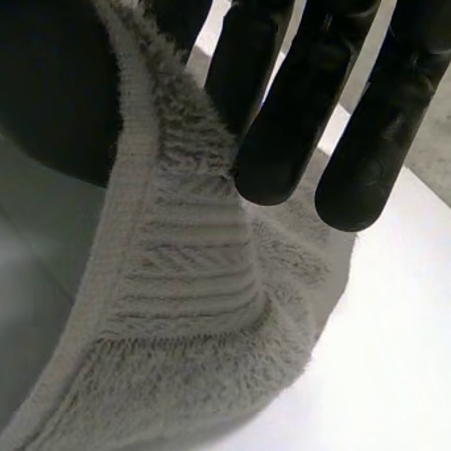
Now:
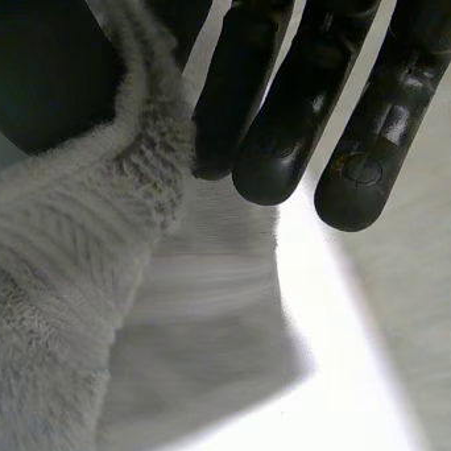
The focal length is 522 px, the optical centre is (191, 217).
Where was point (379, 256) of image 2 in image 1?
out of view
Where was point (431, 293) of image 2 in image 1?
out of view
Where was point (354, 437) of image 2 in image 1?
out of view
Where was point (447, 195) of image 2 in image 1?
out of view
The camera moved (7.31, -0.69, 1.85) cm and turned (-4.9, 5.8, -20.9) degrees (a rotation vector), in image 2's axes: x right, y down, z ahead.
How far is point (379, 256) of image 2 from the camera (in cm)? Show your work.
In image 1: out of view, so can't triangulate
Depth ≈ 59.8 cm
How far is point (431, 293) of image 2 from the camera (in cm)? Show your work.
In image 1: out of view, so can't triangulate
Depth ≈ 57.1 cm
